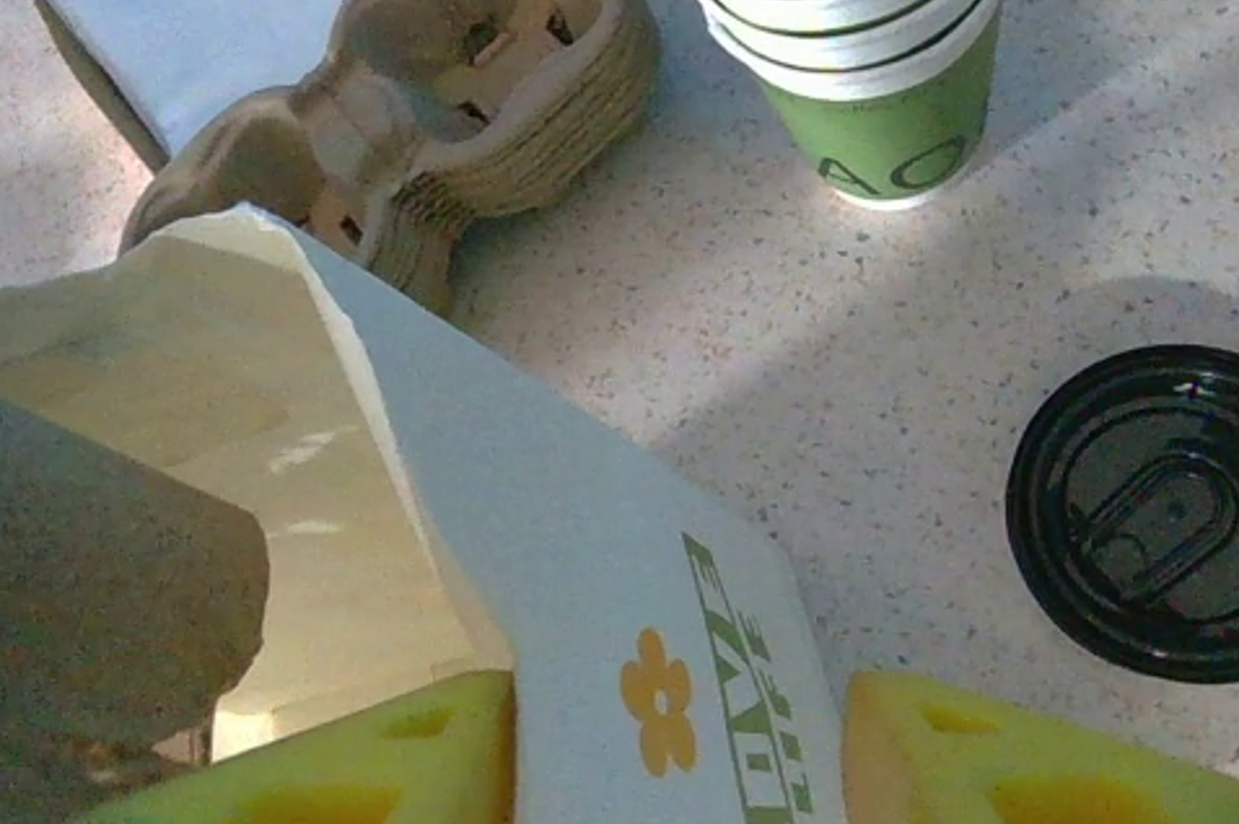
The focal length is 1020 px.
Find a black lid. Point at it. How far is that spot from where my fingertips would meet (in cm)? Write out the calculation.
Where the fingertips would meet: at (682, 721), depth ≈ 9.3 cm
Black lid: at (1191, 496), depth ≈ 28.3 cm
Ahead = object depth - fingertip depth = 28.3 - 9.3 = 19.0 cm
Right of the fingertips ≈ 14.6 cm
Down from the fingertips ≈ 0.8 cm
Straight-line distance = √(ahead² + right² + down²) = √(19.0² + 14.6² + 0.8²) = 24.0 cm
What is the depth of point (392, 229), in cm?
34.0
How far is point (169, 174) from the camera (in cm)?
37.3
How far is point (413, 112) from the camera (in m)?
0.353
